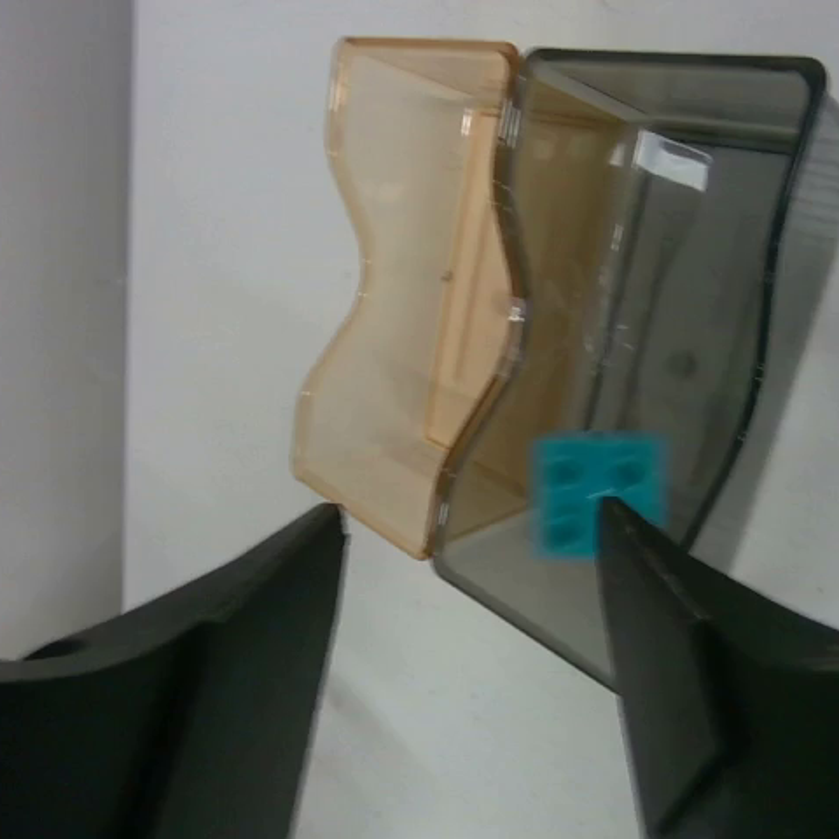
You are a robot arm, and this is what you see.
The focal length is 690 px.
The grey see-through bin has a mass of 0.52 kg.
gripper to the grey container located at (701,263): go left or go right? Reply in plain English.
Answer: For the grey container located at (701,263), it's right.
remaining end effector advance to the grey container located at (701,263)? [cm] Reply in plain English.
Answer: The grey container located at (701,263) is 10.0cm ahead.
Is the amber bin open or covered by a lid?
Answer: It is open, with no lid on it.
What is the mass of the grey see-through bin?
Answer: 0.52 kg
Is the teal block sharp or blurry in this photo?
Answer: The teal block looks blurry.
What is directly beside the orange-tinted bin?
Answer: A grey see-through bin is right next to it.
